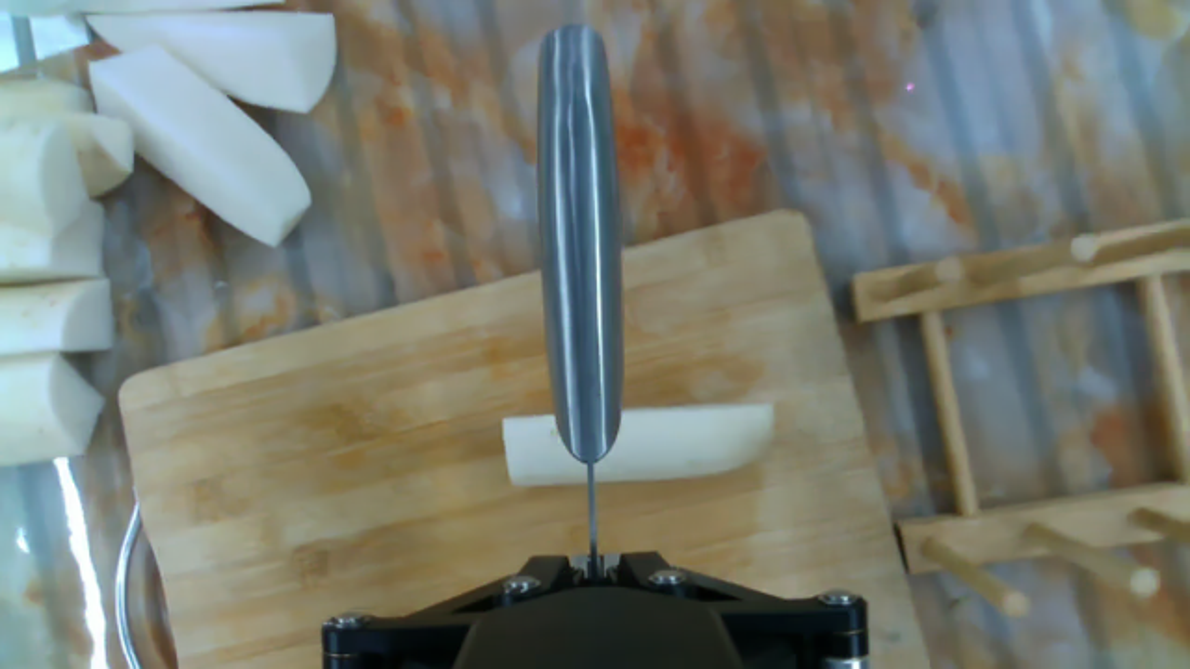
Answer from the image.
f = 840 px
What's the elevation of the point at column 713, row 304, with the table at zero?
16 mm.
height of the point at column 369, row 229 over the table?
0 mm.
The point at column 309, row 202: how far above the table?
16 mm.
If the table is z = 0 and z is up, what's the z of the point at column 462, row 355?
16 mm.
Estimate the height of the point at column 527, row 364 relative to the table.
16 mm.
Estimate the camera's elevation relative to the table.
397 mm.
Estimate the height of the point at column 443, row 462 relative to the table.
17 mm.
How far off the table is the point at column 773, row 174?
0 mm.
